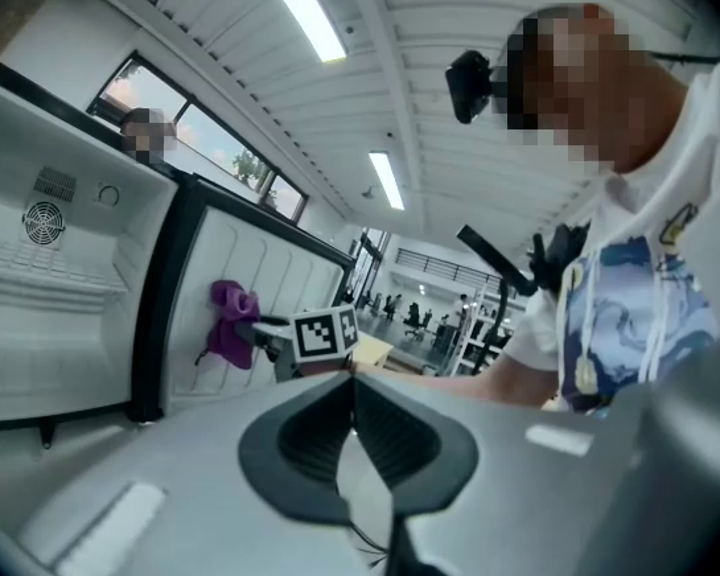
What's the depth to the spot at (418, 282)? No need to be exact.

4.2m

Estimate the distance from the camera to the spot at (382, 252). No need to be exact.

4.3m

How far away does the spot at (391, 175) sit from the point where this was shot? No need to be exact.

2.0m

